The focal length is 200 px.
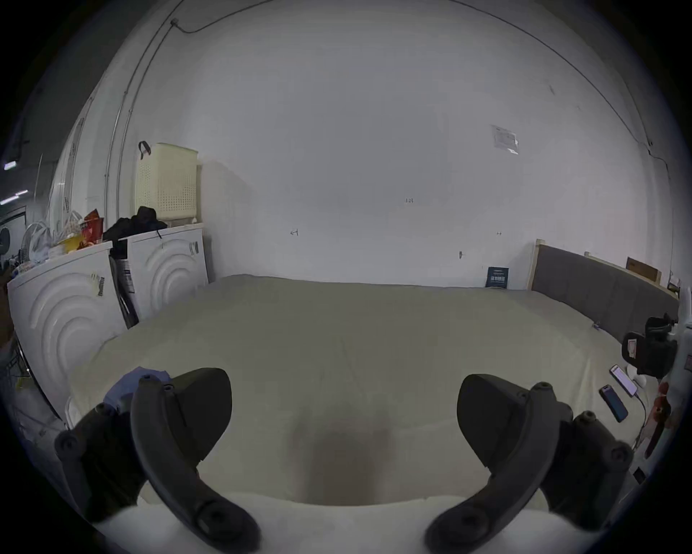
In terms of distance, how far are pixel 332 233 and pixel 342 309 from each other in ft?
1.65

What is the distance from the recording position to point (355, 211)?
3.530 feet

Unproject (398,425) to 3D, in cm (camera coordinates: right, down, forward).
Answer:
(9.4, 26.8, 30.1)

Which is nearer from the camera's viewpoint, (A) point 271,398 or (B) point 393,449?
(B) point 393,449

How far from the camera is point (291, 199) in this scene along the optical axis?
1.08 m

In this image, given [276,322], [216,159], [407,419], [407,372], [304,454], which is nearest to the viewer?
[304,454]

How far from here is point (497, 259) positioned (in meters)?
1.07

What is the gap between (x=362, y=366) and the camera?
1.528 feet

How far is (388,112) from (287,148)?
0.62 metres

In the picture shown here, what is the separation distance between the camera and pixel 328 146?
0.99 meters

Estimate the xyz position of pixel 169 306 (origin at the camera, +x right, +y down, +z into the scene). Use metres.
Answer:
(-0.784, 0.125, 0.679)

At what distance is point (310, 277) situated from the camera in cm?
119.7

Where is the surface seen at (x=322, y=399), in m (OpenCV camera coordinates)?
(-0.049, 0.245, 0.364)

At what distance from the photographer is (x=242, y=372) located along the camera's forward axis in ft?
1.36

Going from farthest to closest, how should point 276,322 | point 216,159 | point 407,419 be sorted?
point 216,159 > point 276,322 > point 407,419

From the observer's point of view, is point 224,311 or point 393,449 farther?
point 224,311

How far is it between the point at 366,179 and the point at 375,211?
186 mm

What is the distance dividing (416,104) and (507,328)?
1240mm

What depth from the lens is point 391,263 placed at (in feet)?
3.72

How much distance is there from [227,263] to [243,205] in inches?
15.68

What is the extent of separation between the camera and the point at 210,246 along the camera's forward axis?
1204mm

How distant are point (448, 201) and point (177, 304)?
147.2cm

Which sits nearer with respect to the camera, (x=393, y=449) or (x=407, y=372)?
(x=393, y=449)
